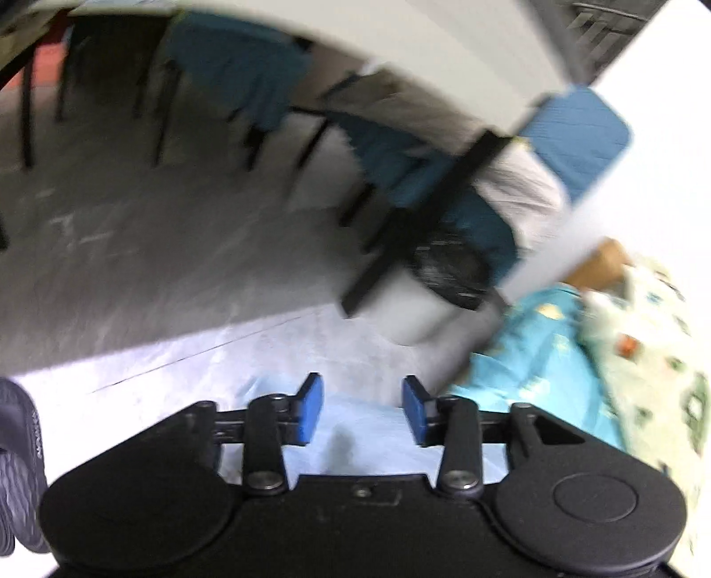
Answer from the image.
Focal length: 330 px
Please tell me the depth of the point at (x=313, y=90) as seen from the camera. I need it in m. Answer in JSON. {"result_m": 0.942}
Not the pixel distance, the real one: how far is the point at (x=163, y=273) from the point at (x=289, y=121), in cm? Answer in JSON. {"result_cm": 98.5}
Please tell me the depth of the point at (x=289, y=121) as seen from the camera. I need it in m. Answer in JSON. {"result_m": 1.257}
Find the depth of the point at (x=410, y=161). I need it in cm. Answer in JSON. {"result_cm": 79.3}
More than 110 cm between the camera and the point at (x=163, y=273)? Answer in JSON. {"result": false}
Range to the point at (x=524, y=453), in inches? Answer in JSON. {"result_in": 2.8}
